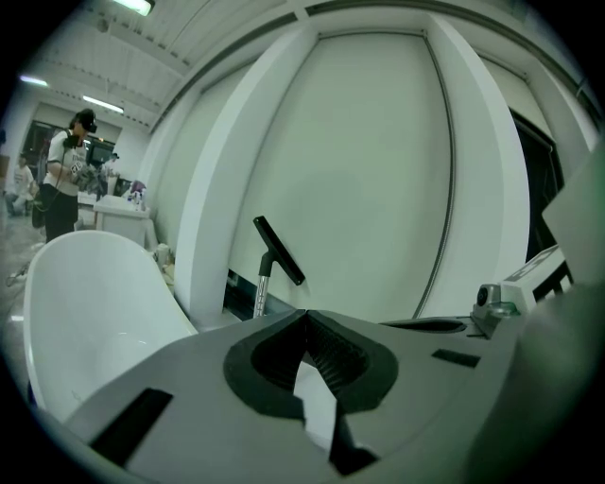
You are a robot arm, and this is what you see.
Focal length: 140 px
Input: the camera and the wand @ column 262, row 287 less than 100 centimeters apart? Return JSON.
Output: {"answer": true}
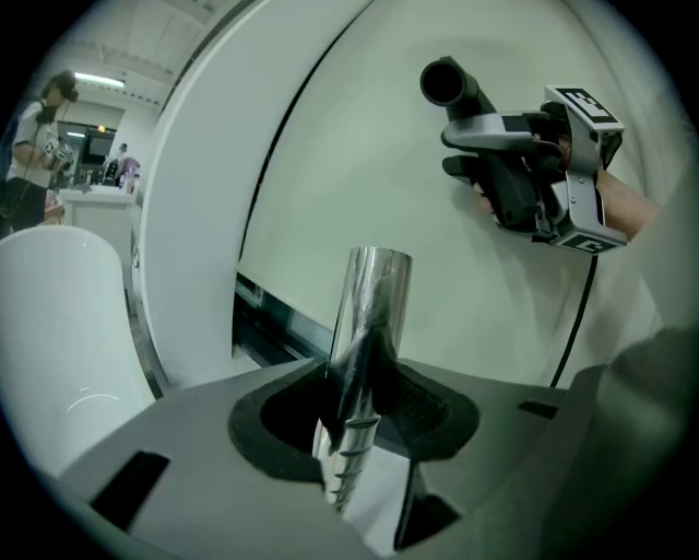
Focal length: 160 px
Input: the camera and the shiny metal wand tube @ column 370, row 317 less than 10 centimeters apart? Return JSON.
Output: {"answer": true}
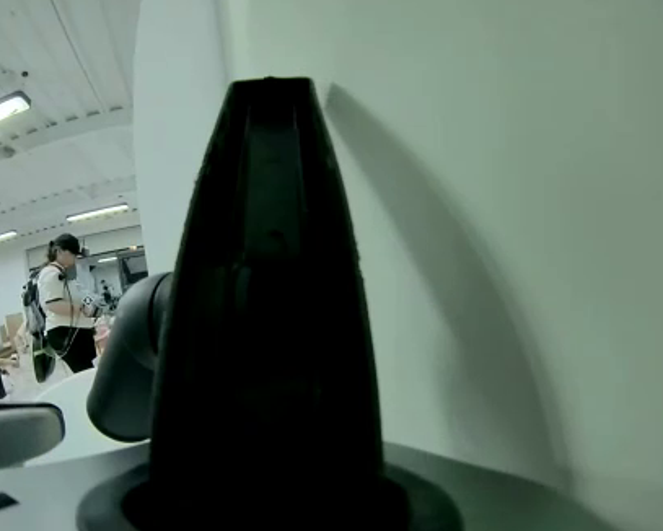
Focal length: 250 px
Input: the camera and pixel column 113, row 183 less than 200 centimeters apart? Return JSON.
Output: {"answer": false}
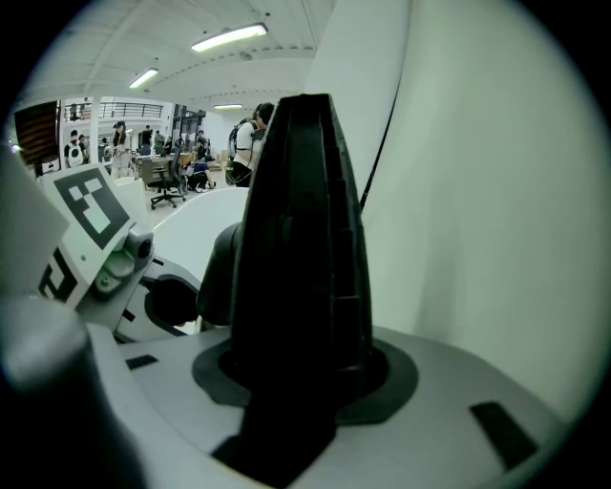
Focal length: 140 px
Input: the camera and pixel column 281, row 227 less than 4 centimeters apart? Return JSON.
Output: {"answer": false}
